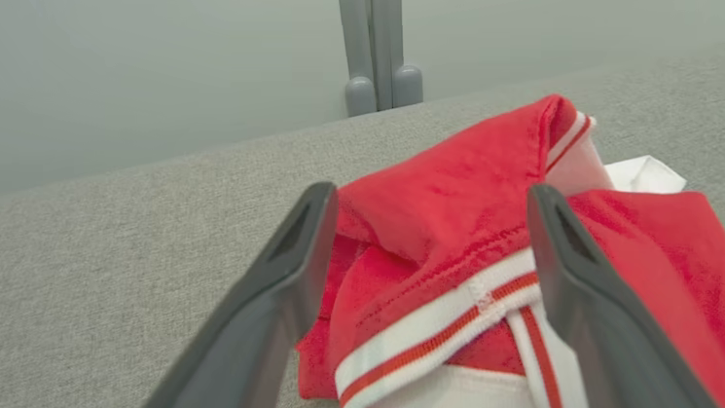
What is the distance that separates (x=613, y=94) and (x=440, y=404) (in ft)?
0.942

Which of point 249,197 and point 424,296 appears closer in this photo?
point 424,296

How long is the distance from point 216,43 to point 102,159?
204 millimetres

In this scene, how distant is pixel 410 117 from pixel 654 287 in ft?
0.782

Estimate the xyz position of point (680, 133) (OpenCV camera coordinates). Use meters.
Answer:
(0.207, -0.045, 0.282)

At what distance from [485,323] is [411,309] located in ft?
0.068

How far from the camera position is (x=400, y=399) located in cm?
13.7

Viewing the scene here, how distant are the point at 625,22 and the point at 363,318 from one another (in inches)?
29.26

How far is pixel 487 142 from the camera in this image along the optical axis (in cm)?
13.7

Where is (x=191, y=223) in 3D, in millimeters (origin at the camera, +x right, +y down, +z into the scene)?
(-93, 10, 272)

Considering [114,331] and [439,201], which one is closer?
[439,201]

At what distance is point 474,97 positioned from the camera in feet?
1.180

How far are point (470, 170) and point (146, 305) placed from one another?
0.173m

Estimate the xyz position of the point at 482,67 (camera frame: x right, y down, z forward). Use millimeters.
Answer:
(175, -198, 663)

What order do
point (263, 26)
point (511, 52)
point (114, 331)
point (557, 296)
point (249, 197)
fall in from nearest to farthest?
point (557, 296), point (114, 331), point (249, 197), point (263, 26), point (511, 52)

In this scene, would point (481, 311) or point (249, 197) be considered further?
point (249, 197)

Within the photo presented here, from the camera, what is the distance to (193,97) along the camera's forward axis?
57.7cm

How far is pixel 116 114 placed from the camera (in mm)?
566

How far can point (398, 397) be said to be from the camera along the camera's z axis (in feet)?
0.450

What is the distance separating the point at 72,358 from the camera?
217 millimetres

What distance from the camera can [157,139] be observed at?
60.2 cm

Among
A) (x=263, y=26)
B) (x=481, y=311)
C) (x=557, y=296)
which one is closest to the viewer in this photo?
(x=557, y=296)

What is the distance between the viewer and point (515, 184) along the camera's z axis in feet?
0.435
